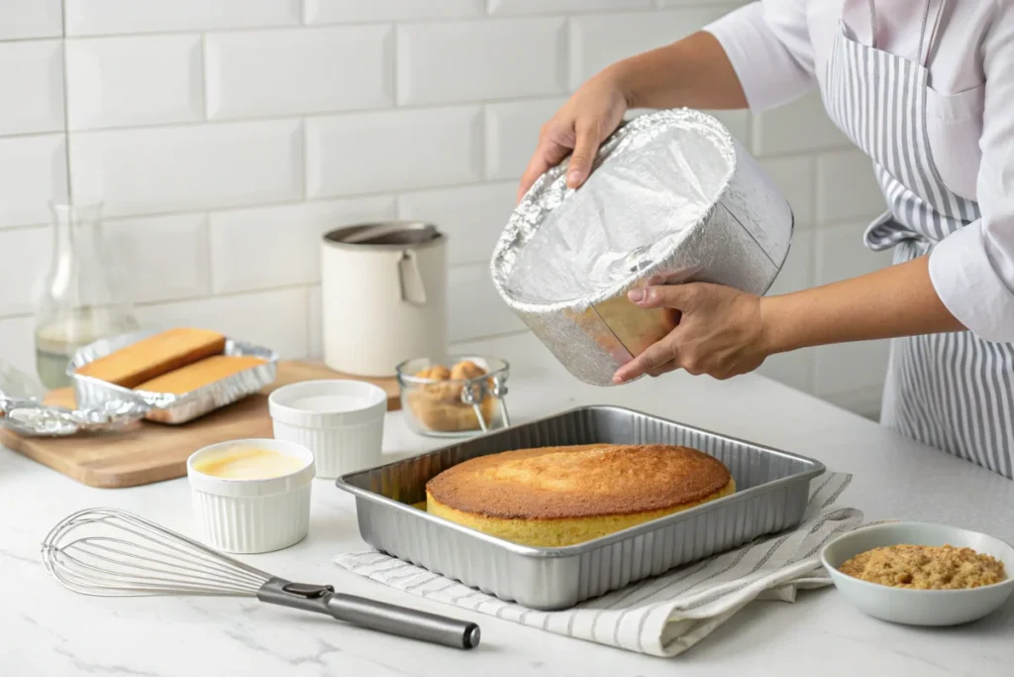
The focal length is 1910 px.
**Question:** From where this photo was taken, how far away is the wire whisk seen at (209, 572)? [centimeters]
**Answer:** Roughly 143.6 cm

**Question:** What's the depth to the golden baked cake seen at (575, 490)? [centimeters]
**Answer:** Roughly 144.1 cm

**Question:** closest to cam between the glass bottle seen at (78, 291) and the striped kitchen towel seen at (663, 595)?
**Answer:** The striped kitchen towel

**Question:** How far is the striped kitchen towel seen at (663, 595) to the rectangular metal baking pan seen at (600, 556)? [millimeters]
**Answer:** Roughly 59 mm

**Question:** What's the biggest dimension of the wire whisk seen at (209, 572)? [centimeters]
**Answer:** Roughly 33.2 cm

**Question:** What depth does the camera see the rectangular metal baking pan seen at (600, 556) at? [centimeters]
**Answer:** Roughly 138.4 cm

